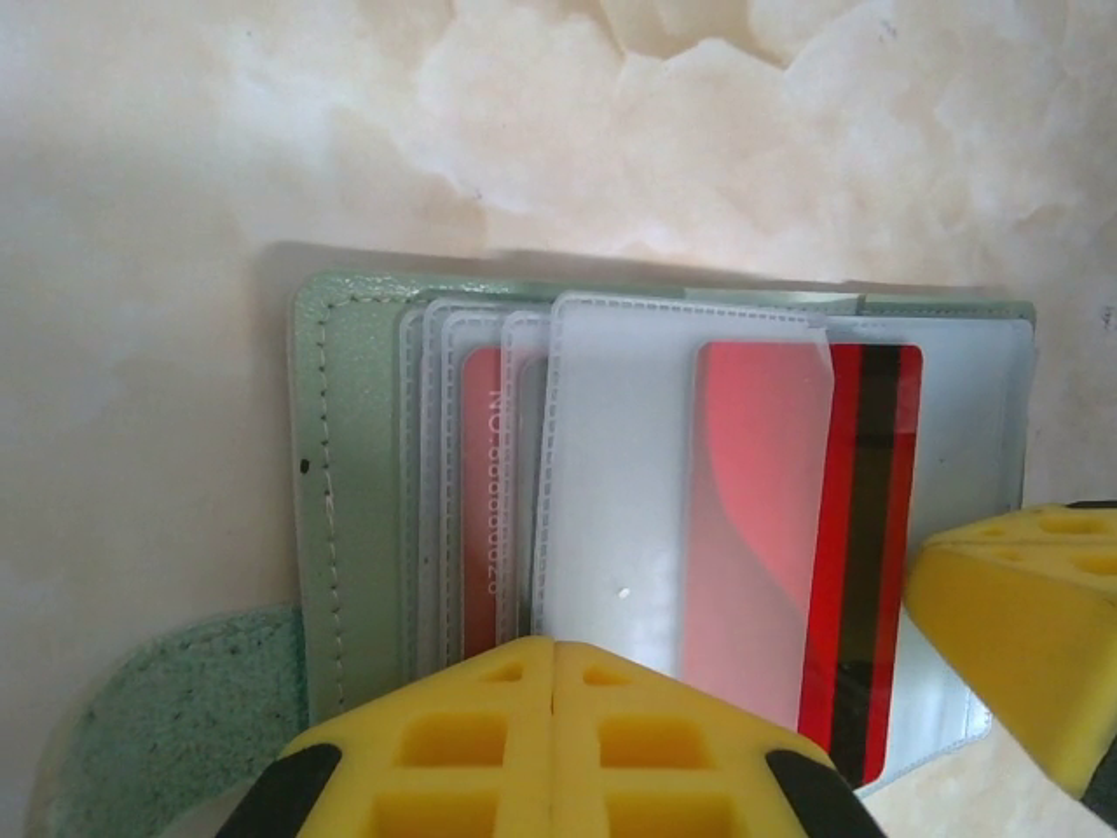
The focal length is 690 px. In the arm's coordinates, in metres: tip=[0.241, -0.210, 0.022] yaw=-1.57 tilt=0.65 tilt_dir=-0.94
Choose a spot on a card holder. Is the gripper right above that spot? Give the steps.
Card holder: at (358, 507)
Going straight down, the gripper lands at: (516, 648)
Gap right in the picture ≈ -0.025 m
Gap up in the picture ≈ 0.025 m
Picture right, in the arm's axes = (cos(yaw), sin(yaw)) = (cos(-1.57), sin(-1.57)) = (0.001, -1.000)
Picture up, in the arm's axes = (-sin(yaw), cos(yaw)) = (1.000, 0.001)
Move = gap right · picture right + gap up · picture up = -0.025 · (0.001, -1.000) + 0.025 · (1.000, 0.001) = (0.025, 0.025) m
Target = tip + move = (0.241, -0.210) + (0.025, 0.025) = (0.266, -0.185) m
Length of the move = √(0.025² + 0.025²) = 0.035 m
Lined up (within 0.02 m)? 0.035 ≥ 0.02, so no
